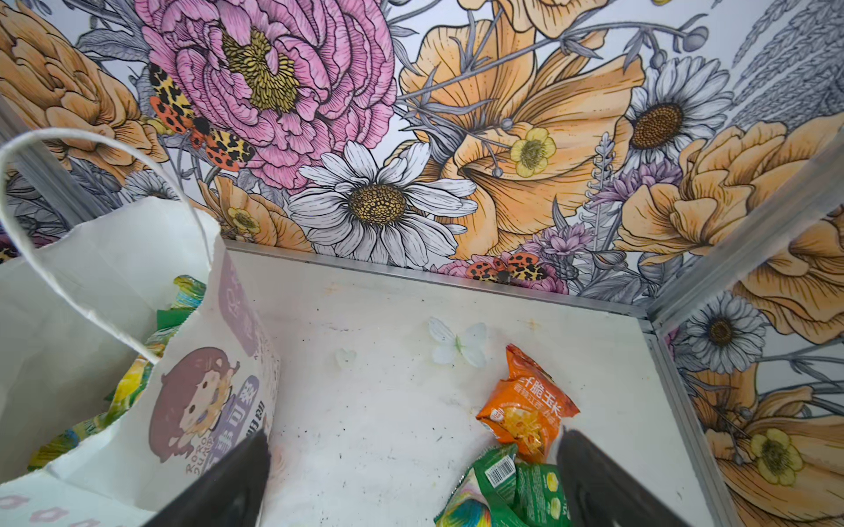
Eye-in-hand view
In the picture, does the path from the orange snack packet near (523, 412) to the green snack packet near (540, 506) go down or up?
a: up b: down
b
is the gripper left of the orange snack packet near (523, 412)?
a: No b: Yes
b
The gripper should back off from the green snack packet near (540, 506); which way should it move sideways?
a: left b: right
a
